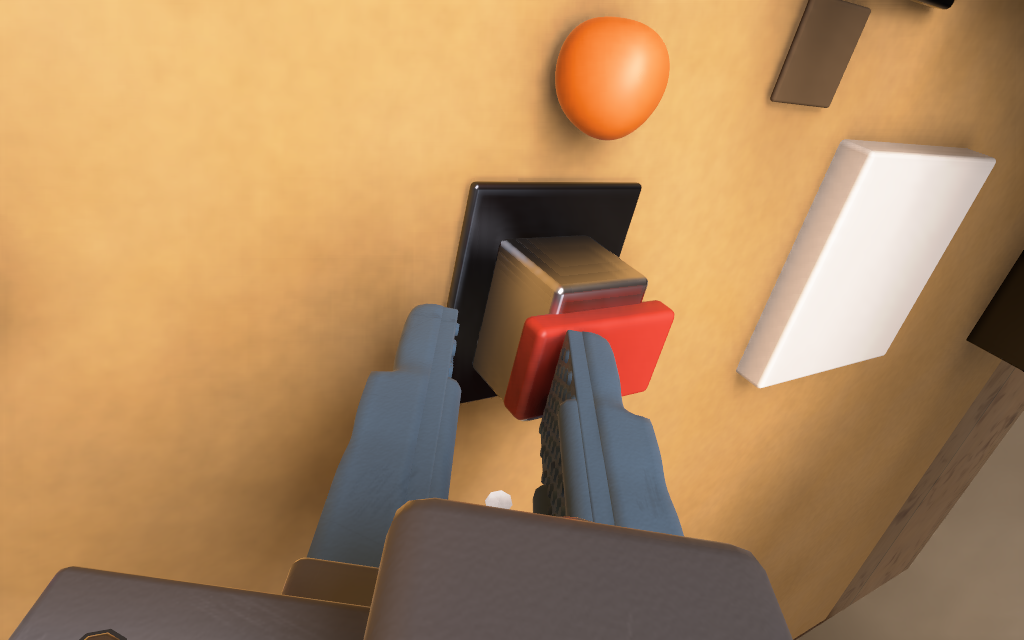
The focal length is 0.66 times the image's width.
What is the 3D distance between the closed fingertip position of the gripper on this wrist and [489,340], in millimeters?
23

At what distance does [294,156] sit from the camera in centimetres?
13.6

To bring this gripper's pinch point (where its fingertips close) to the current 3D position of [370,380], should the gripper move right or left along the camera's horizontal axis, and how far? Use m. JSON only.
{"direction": "left", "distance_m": 0.022}

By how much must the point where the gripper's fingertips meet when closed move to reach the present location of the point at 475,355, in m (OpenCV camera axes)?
(-0.008, -0.002, 0.029)

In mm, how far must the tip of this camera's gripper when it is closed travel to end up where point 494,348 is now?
21

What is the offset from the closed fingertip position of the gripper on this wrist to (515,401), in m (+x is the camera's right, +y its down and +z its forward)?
(0.003, 0.008, 0.002)

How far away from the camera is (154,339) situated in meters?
0.140

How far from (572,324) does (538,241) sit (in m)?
0.030

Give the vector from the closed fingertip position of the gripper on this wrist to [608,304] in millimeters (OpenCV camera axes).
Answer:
(26, -15, 8)

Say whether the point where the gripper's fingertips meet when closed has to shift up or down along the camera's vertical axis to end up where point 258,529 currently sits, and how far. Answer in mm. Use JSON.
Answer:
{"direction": "down", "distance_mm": 45}

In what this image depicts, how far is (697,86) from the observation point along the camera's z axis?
0.609 feet

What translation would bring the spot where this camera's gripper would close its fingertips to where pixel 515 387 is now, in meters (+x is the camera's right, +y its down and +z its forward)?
(0.003, 0.004, 0.002)

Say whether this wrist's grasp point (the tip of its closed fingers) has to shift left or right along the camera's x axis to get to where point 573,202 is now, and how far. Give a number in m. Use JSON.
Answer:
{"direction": "right", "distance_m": 0.019}

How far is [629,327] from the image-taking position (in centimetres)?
16.5

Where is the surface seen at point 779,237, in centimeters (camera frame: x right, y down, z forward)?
(9.8, -3.0, 24.8)

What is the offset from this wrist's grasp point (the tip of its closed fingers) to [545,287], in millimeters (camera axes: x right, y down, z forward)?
(10, -19, 0)

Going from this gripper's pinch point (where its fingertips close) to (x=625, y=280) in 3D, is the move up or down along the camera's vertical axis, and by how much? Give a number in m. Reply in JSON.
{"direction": "up", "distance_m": 0.021}

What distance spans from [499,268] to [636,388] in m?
0.049

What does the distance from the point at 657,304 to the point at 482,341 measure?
0.047 m

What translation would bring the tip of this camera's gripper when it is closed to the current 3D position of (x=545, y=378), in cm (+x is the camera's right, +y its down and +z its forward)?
(1.0, 0.2, 0.0)
